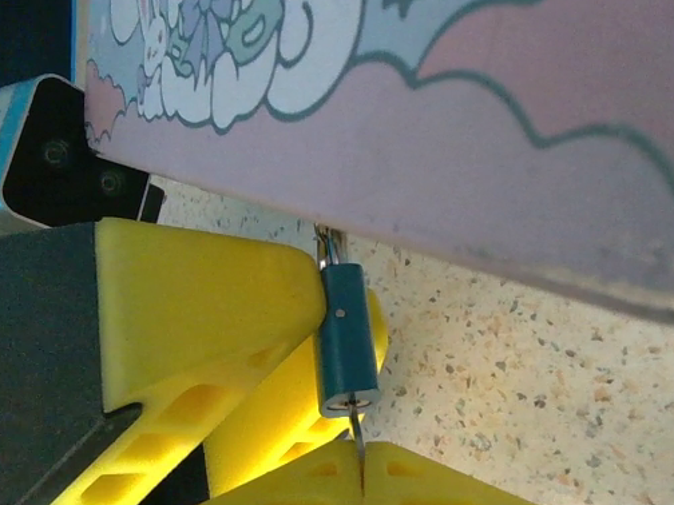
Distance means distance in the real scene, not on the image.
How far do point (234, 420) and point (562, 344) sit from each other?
78 mm

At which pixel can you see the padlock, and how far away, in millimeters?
[348,338], 95 millimeters

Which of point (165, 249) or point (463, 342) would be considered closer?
point (165, 249)

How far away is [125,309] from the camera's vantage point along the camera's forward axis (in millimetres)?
83

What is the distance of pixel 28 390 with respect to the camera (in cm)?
8.6

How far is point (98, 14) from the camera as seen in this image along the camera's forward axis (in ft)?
0.45

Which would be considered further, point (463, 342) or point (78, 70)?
point (78, 70)

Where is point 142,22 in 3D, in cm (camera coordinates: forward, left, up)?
(10.9, 3.9, 4.6)

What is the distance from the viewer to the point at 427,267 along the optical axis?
0.14m

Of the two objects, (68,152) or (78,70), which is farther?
(78,70)

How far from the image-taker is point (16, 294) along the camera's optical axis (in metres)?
0.10

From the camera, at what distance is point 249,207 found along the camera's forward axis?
0.23m

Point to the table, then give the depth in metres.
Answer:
[569,352], 0.109 metres

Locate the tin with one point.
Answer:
[528,98]

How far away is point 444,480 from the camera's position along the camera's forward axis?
0.07m

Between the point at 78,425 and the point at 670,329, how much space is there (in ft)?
0.34

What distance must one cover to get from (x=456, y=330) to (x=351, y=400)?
0.162 feet

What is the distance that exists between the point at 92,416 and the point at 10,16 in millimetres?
697

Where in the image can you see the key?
(356, 434)

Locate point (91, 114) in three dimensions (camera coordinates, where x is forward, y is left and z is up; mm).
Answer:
(142, 65, 37)

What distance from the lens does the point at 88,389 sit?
0.08 meters
